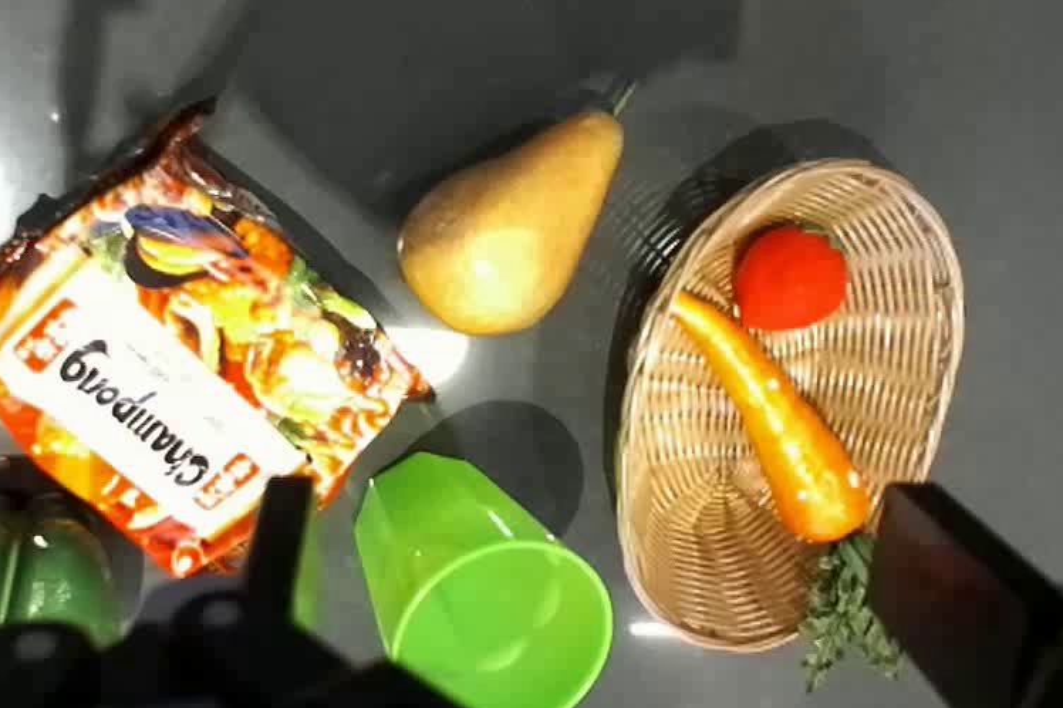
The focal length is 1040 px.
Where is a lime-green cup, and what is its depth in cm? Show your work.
Position in the image: (436, 531)
Opposite edges: (361, 501), (588, 696)
Span in the image = sqrt((588 - 361)^2 + (696 - 501)^2) = 299 px
Physical span ≈ 12.6 cm
Depth = focal length * physical span / span in the image = 1040 * 12.6 / 299 = 43.8 cm
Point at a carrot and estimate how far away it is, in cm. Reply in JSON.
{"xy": [769, 422], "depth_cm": 47.0}
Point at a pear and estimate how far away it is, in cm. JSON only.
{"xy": [509, 231], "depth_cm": 38.3}
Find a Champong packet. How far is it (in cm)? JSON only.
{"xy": [165, 378], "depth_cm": 39.1}
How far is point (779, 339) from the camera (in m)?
0.496
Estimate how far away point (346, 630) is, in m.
0.492
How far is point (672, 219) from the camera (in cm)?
46.5
